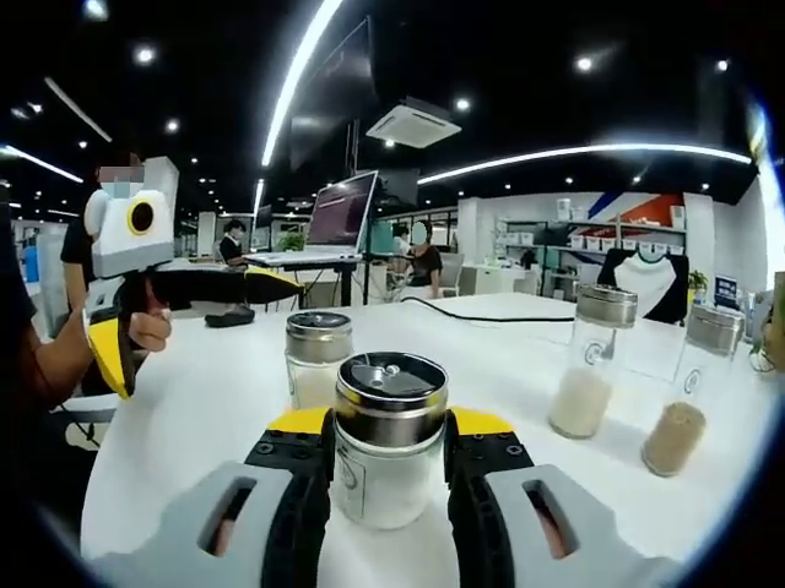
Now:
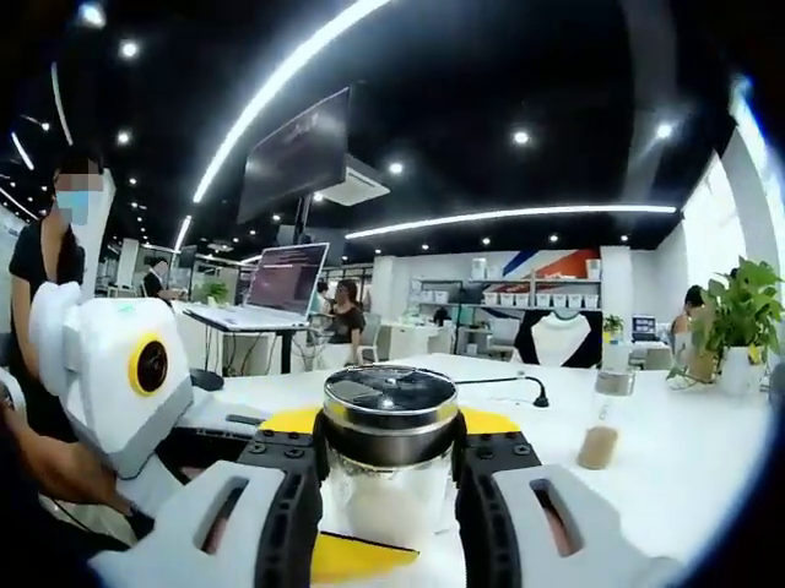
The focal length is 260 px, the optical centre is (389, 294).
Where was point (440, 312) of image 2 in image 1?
[528, 256]
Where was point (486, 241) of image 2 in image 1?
[569, 181]
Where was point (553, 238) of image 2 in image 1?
[636, 179]
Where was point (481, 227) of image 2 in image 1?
[560, 165]
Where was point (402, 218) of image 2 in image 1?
[478, 158]
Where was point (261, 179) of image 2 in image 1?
[305, 128]
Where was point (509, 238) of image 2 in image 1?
[591, 177]
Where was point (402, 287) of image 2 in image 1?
[488, 229]
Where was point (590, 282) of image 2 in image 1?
[675, 232]
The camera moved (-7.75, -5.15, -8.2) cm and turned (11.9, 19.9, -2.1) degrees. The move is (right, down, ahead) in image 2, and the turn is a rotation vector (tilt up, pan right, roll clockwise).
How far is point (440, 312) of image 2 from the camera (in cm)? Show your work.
In image 1: (528, 256)
Lens distortion: too large to triangulate
Depth by eye ≈ 554.8 cm
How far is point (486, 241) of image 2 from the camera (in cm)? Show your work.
In image 1: (569, 181)
Lens distortion: too large to triangulate
Depth by eye ≈ 532.1 cm
